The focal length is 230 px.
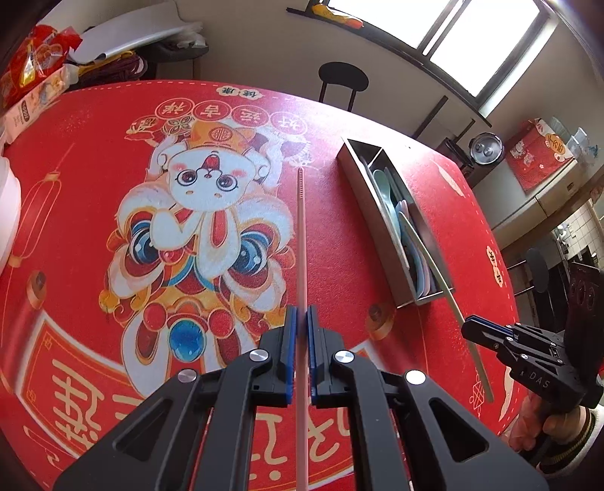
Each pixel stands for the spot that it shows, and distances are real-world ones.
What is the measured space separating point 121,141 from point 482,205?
2164 millimetres

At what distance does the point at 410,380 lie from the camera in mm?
64

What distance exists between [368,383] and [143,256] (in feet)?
0.756

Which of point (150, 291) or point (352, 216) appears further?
point (352, 216)

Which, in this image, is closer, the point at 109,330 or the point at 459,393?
the point at 109,330

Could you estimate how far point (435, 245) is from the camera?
298mm

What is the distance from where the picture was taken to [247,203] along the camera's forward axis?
0.272 m

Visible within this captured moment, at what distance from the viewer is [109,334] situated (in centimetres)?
15.2

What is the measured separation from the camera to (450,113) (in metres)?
1.105

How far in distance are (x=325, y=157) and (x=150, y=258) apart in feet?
1.000

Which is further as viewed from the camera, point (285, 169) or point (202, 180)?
point (285, 169)

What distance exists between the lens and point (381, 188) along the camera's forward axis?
1.178 feet

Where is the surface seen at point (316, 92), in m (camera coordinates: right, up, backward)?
(0.086, 0.859, -1.043)

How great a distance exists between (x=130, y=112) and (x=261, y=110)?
256 mm

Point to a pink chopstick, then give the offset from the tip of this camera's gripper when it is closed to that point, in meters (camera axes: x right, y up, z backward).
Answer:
[300,234], offset (0.000, 0.045, -0.018)

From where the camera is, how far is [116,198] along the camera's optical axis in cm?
21.2

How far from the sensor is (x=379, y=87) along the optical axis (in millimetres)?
1004

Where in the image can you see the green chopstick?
(442, 280)

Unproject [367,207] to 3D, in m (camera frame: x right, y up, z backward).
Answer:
(0.094, 0.061, -0.315)
